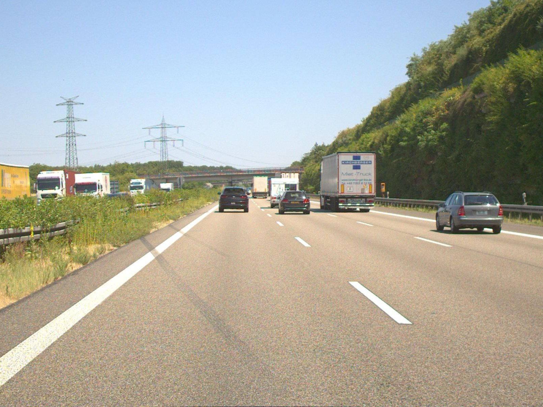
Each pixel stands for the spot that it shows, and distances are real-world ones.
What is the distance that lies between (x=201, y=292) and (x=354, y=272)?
16.1 feet

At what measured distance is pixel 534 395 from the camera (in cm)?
872

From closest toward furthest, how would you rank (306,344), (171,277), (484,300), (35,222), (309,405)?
(309,405) < (306,344) < (484,300) < (171,277) < (35,222)

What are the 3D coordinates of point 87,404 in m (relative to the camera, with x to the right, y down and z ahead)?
(-1.30, 1.42, 8.22)

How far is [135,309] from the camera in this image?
14.5m

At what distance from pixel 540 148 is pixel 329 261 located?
40.4 m

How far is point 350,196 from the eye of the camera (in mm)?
76701

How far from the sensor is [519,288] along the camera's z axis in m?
18.1

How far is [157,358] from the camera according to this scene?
10523mm

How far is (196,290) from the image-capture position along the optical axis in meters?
17.3

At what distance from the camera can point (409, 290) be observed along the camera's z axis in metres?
17.7

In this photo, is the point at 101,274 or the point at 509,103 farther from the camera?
the point at 509,103

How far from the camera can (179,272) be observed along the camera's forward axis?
2066 cm

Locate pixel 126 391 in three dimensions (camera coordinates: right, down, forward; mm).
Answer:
(-1092, 1407, 8746)

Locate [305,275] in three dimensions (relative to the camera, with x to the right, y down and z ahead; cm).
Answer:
(59, 126, 2038)

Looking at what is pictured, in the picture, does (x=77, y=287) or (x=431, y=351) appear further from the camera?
(x=77, y=287)

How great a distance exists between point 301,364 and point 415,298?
6279mm

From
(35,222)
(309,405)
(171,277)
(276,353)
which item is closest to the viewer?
(309,405)

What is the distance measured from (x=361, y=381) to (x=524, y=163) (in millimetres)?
59928

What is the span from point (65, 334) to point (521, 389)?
5.11m

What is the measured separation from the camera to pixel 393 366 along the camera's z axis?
1005cm

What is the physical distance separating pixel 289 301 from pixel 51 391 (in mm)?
7267

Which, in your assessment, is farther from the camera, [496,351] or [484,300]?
[484,300]
